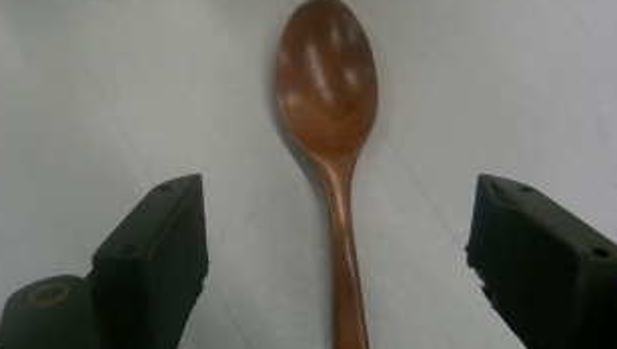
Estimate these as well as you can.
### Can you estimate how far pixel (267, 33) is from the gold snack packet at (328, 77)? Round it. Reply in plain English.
I can't see the gold snack packet here.

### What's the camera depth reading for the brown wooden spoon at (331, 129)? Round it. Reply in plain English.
In this image, the depth of the brown wooden spoon at (331, 129) is roughly 17 centimetres.

